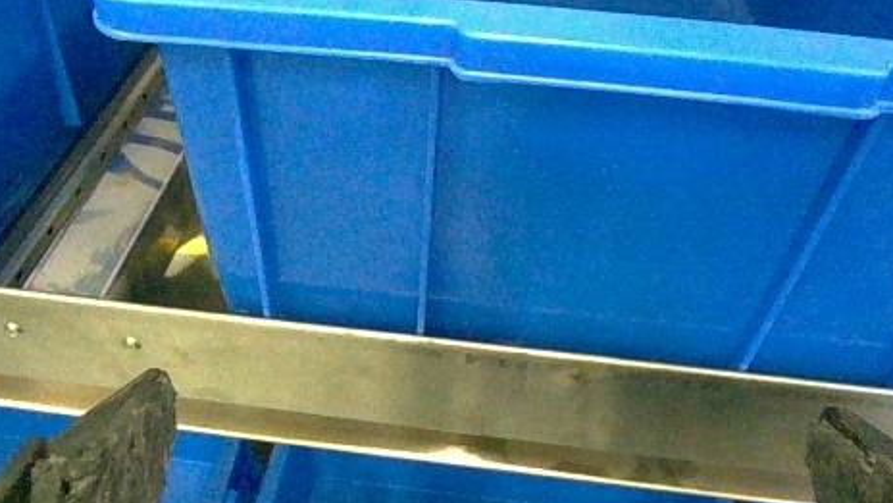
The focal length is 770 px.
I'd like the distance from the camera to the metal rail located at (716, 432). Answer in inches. 12.0
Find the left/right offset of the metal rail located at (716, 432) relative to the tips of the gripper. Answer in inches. right: 4.3
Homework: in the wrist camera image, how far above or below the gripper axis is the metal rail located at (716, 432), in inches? down: 5.9
